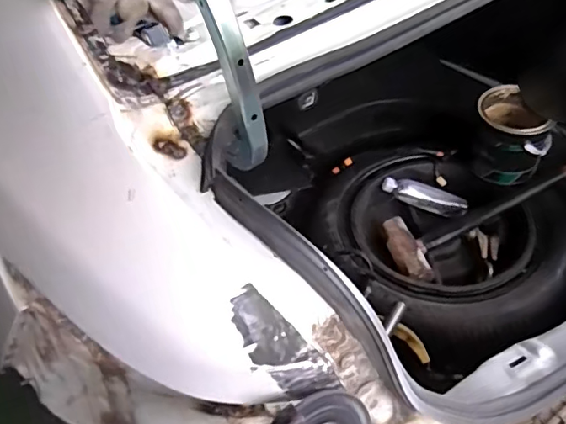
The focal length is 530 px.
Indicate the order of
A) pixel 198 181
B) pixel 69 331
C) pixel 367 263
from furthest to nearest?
pixel 367 263 > pixel 69 331 > pixel 198 181

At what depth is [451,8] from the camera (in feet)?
2.039

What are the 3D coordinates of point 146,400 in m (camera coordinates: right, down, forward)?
(-0.156, 0.215, 0.610)

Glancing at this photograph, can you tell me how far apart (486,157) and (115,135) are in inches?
36.49

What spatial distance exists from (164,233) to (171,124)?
131 mm

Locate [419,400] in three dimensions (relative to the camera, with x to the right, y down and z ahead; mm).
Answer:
(141, 195, 544)

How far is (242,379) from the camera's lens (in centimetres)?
40.0

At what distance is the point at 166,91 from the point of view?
1.795 ft

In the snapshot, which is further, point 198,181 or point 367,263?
point 367,263

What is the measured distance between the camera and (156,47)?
0.580 metres

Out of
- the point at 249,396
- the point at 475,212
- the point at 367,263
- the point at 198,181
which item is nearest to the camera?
the point at 249,396

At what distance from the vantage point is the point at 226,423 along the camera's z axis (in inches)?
23.37

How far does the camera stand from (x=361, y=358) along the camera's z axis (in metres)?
0.498

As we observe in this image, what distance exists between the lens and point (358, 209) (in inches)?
48.48

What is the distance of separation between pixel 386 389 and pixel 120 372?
293 mm

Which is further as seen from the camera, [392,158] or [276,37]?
[392,158]

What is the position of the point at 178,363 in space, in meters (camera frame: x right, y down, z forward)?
(-0.083, 0.121, 0.427)

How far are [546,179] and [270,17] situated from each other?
2.658ft

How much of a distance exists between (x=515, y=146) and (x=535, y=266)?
0.251 meters

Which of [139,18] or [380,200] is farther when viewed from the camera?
[380,200]

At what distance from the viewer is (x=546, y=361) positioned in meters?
0.686

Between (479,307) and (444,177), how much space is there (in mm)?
389

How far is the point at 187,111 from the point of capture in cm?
54.9
